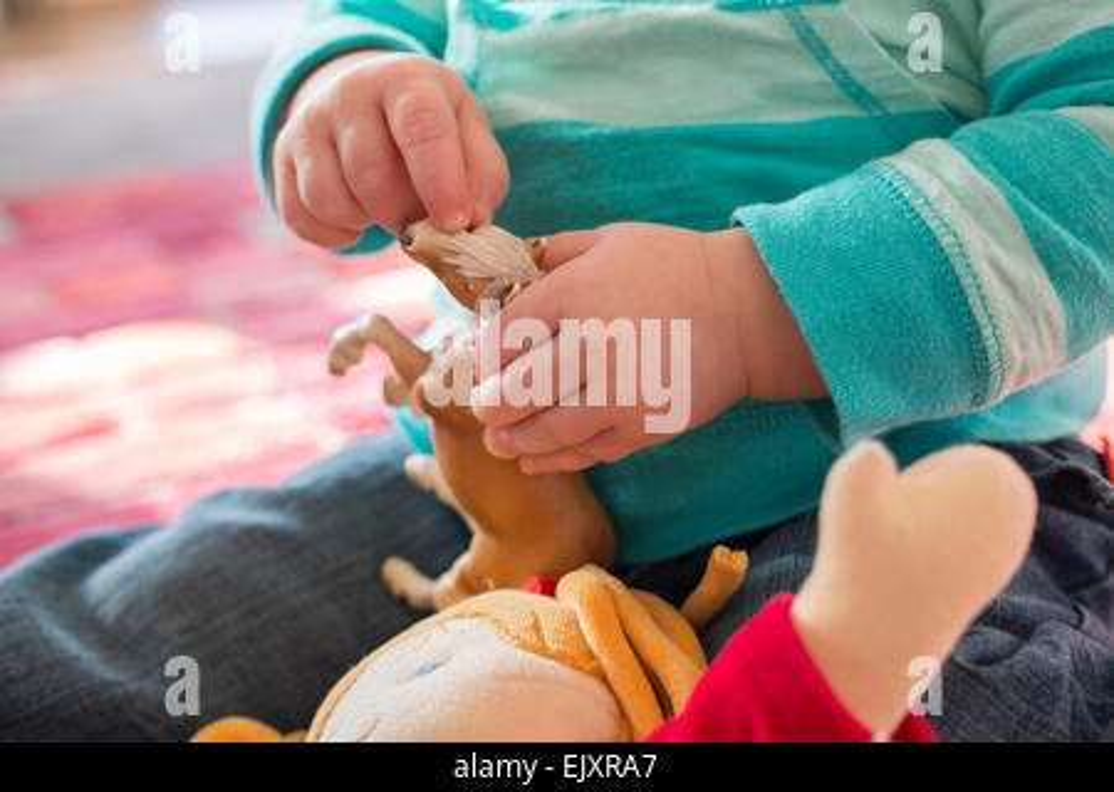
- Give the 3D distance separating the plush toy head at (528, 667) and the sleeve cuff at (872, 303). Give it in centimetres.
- approx. 13.2 cm
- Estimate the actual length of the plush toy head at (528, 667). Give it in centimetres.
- approx. 14.6 cm
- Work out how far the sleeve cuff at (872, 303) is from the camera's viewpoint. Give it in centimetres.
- approx. 44.0 cm
